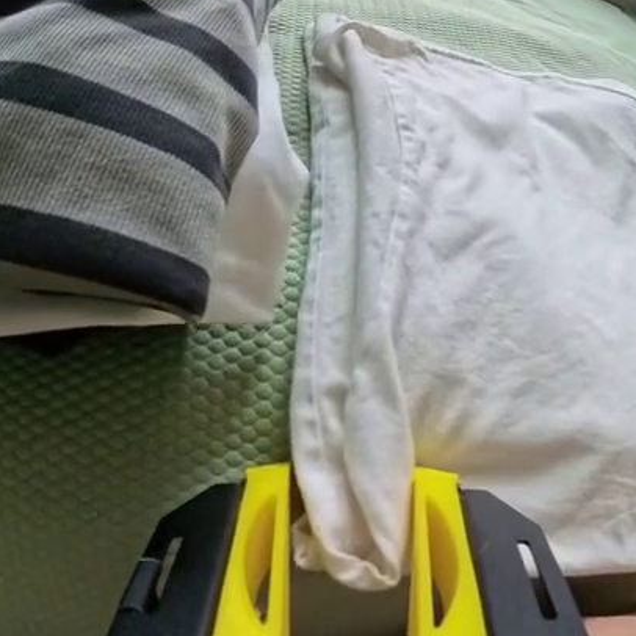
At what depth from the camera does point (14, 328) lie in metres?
0.118

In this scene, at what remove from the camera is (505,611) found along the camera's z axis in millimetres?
65

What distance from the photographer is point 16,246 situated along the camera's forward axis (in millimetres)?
92

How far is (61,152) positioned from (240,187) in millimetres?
61

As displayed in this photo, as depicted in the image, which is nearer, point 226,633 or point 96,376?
point 226,633

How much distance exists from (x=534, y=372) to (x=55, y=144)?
0.200 meters

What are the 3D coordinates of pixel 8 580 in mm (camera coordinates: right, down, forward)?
(-142, 99, 143)

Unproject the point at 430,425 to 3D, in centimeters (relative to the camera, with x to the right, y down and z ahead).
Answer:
(4.7, 4.3, 17.5)

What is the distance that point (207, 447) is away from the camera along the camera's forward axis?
17.0cm

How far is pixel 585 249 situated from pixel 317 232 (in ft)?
0.532

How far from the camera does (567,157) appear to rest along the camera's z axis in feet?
0.972

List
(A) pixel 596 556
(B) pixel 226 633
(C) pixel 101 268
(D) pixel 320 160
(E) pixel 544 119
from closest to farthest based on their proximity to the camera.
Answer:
(B) pixel 226 633
(C) pixel 101 268
(A) pixel 596 556
(D) pixel 320 160
(E) pixel 544 119

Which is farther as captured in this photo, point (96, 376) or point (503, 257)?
point (503, 257)

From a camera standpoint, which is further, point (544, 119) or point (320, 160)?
point (544, 119)

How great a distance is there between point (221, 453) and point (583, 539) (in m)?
0.180

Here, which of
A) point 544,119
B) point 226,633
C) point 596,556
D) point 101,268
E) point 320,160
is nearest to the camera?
point 226,633

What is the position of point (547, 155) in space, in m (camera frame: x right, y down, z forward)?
(0.154, -0.126, 0.289)

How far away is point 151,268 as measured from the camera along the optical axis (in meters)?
0.105

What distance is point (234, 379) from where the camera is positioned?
18.4 cm

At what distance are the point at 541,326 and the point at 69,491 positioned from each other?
0.227 m

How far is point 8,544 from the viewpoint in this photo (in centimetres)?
14.4

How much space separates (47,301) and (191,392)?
7.7 centimetres

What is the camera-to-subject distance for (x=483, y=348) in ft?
0.633
